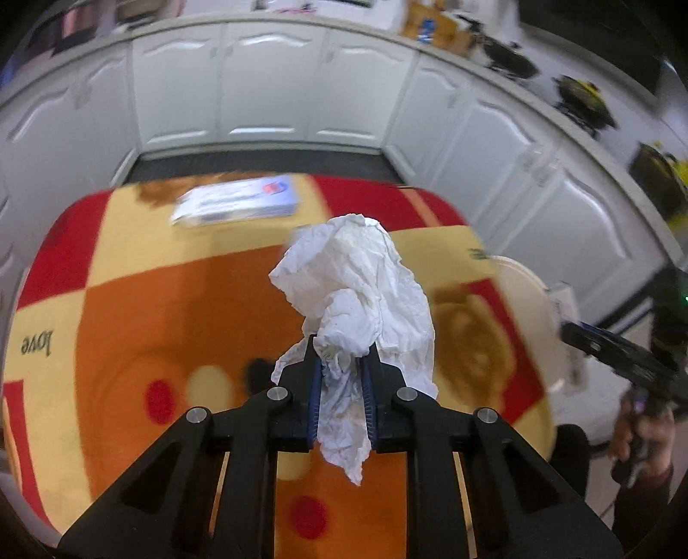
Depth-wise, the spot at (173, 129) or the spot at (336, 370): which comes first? The spot at (336, 370)
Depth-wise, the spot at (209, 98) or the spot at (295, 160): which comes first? The spot at (209, 98)
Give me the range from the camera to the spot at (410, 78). 104.5 centimetres
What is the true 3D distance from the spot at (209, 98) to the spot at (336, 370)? 135.9 centimetres
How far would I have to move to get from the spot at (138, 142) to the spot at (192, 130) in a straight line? 31.1 centimetres
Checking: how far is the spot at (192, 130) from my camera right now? 102.3 centimetres
